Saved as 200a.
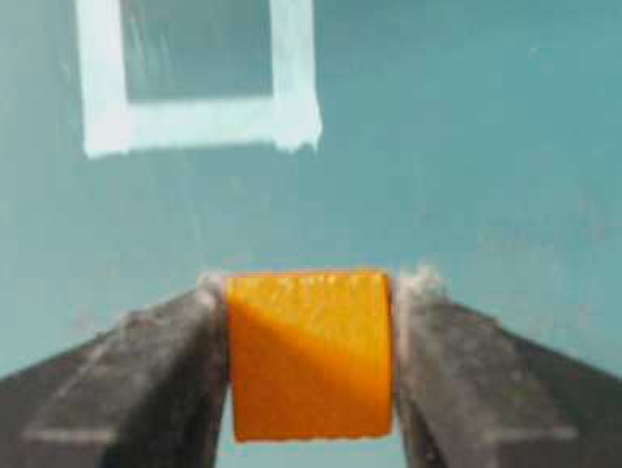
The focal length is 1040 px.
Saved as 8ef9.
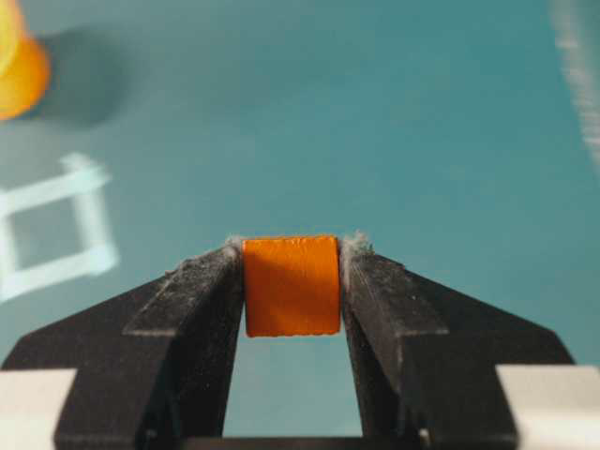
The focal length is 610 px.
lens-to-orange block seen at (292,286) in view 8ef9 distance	5.5 in
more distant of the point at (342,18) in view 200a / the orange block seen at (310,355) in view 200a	the point at (342,18) in view 200a
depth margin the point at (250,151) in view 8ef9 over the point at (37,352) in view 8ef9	11.0 in
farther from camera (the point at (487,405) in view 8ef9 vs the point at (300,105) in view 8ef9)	the point at (300,105) in view 8ef9
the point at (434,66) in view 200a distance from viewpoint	11.4 in
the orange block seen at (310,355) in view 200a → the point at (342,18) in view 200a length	6.6 in
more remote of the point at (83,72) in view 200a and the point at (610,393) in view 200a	the point at (83,72) in view 200a
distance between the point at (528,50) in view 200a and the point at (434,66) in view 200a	1.1 in
